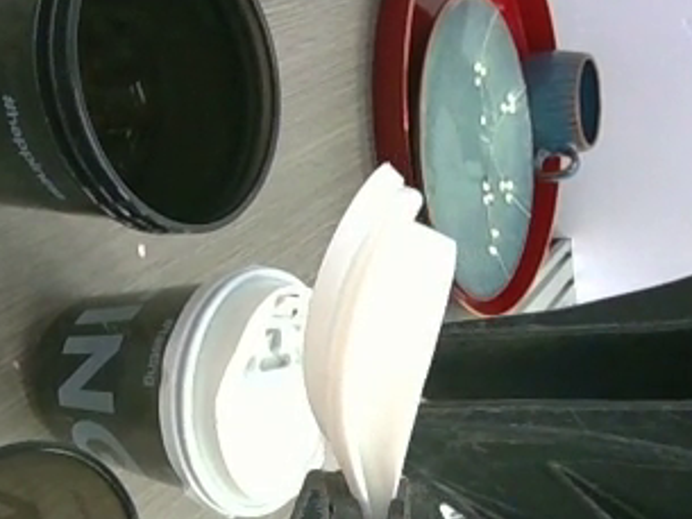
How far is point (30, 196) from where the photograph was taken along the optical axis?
0.274m

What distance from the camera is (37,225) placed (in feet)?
1.154

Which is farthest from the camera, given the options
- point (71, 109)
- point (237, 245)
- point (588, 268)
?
point (588, 268)

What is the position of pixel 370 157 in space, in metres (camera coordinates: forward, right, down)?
(0.568, 0.016, -0.062)

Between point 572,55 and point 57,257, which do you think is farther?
point 572,55

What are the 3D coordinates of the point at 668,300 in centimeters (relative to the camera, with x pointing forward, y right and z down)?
(20.4, 7.5, 0.9)

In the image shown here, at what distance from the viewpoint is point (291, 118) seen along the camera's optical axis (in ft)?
1.628

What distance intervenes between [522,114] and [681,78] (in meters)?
0.181

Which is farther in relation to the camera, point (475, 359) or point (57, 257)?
point (57, 257)

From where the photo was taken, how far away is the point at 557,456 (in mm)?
180

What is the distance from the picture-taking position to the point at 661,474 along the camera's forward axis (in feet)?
0.588

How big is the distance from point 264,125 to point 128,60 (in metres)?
0.056

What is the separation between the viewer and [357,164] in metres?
0.555

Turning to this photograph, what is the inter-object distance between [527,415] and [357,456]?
62mm

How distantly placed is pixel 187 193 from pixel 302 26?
0.236 m

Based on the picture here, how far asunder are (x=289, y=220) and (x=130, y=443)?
0.211 metres

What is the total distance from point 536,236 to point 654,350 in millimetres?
570

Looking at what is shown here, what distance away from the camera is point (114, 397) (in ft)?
0.999

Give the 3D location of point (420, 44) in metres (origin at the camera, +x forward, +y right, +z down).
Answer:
(0.605, 0.050, -0.140)

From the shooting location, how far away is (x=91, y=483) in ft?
0.846

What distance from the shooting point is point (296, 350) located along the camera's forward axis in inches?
12.96

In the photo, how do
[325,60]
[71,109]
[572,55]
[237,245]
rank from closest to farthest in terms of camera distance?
1. [71,109]
2. [237,245]
3. [325,60]
4. [572,55]
